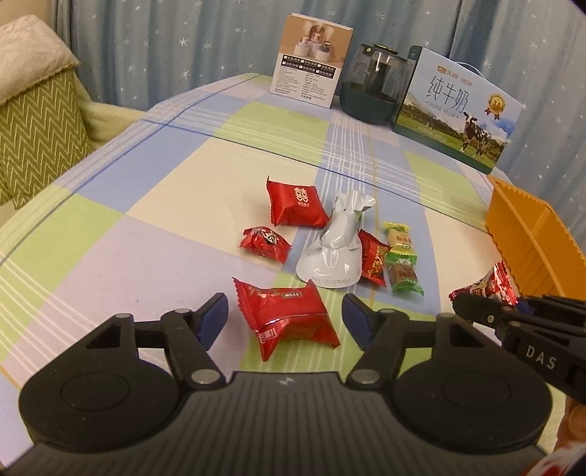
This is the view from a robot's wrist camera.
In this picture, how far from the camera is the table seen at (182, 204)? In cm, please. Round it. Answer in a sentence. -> I'd estimate 24 centimeters.
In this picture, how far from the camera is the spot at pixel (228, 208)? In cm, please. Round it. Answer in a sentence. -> I'd estimate 25 centimeters.
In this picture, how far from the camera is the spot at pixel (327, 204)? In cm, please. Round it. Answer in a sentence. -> I'd estimate 29 centimeters.
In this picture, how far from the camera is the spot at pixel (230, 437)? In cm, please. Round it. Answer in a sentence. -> I'd estimate 4 centimeters.
